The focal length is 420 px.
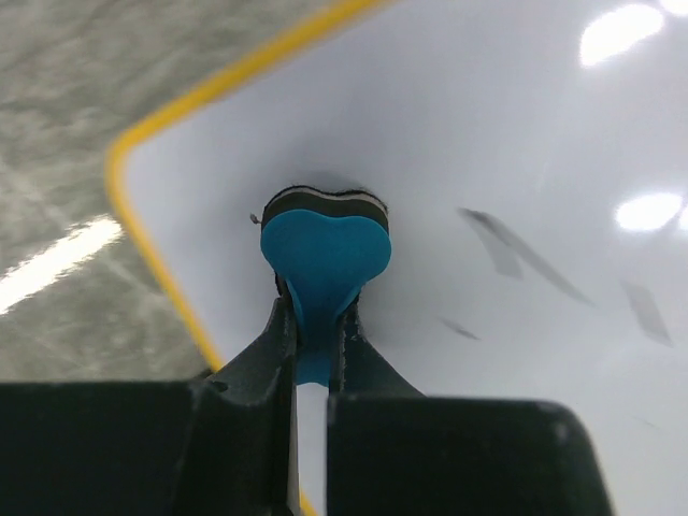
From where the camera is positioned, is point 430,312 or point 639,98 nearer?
point 639,98

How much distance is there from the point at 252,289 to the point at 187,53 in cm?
11.6

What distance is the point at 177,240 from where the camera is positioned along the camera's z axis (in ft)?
0.539

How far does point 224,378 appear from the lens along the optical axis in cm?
8.0

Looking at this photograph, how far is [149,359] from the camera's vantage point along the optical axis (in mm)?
206

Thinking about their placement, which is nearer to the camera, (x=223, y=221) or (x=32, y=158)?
(x=223, y=221)

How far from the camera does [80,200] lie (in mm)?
186

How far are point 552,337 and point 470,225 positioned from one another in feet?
0.173

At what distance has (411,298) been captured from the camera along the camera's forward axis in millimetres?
152

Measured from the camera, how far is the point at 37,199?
180 mm

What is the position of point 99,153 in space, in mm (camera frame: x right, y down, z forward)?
(-108, -48, 186)

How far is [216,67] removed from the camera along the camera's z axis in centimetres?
19.9

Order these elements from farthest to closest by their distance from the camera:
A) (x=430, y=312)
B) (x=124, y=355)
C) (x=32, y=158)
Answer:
(x=124, y=355)
(x=32, y=158)
(x=430, y=312)

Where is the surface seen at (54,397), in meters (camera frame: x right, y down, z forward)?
(-0.023, 0.011, 0.034)

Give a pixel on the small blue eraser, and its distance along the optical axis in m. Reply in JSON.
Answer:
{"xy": [325, 254], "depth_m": 0.117}

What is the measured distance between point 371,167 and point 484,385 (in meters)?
0.093

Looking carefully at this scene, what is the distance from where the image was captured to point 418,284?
0.150m
